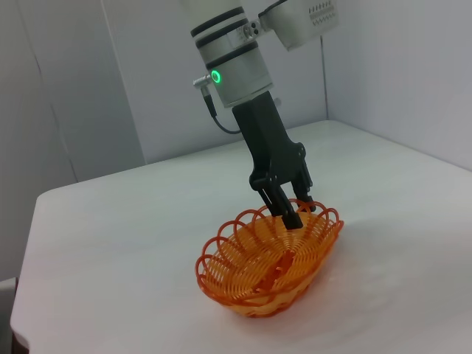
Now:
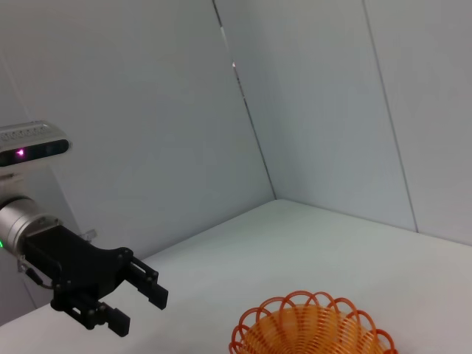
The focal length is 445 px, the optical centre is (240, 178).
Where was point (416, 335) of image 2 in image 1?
[454, 264]
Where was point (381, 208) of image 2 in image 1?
[441, 143]
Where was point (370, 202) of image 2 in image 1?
[431, 135]
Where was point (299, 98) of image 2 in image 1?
[381, 12]
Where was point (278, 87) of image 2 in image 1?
out of view
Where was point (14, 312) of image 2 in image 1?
[61, 181]
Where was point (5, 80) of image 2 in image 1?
out of view
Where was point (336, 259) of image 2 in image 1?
[383, 184]
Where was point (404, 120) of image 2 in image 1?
out of view
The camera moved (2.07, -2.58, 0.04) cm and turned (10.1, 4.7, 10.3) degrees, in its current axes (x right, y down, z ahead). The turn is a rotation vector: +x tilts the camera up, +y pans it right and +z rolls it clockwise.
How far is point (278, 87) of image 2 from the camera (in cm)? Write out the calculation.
Same point in image 1: out of view, so can't triangulate
Depth by eye ≈ 78.1 cm
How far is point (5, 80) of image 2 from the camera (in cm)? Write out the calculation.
Same point in image 1: out of view, so can't triangulate
Depth by eye ≈ 74.5 cm
